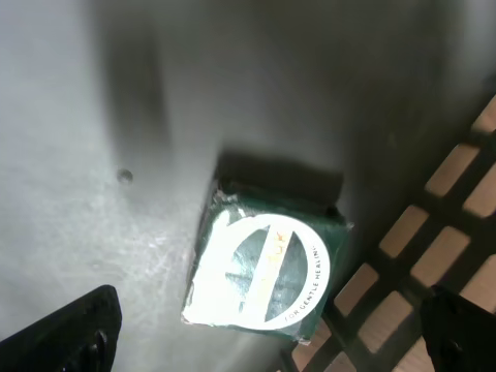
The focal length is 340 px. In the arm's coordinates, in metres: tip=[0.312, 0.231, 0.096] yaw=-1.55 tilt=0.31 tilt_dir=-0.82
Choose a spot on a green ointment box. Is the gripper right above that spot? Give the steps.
Green ointment box: at (273, 237)
Where the gripper would land: (238, 236)
Gap right in the picture ≈ 0.015 m
Gap up in the picture ≈ -0.001 m
Picture right, in the arm's axes = (cos(yaw), sin(yaw)) = (cos(-1.55), sin(-1.55)) = (0.021, -1.000)
Picture up, in the arm's axes = (-sin(yaw), cos(yaw)) = (1.000, 0.021)
Move = gap right × picture right + gap up × picture up = 0.015 × (0.021, -1.000) + (-0.001) × (1.000, 0.021) = (-0.001, -0.015) m
Goal = tip + move = (0.312, 0.231) + (-0.001, -0.015) = (0.311, 0.216) m
Distance to move = √((-0.001)² + (-0.015)²) = 0.015 m
Lined up (within 0.02 m)? 0.015 < 0.02, so yes
